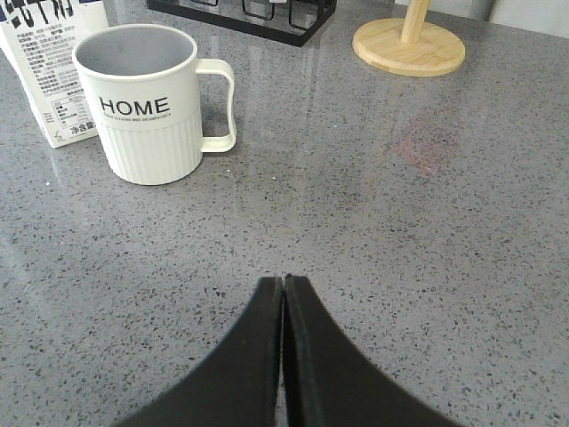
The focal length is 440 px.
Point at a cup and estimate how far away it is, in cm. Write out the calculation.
Location: (156, 60)
Edges: (138, 24), (190, 173)
Span in the image = sqrt((190 - 138)**2 + (173 - 24)**2) = 158 px
True span ~ 11.8 cm
Distance from the camera = focal length * true span / span in the image = 440 * 11.8 / 158 = 32.9 cm
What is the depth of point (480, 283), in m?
0.30
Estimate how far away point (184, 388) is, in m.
0.07
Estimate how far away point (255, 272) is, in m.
0.29
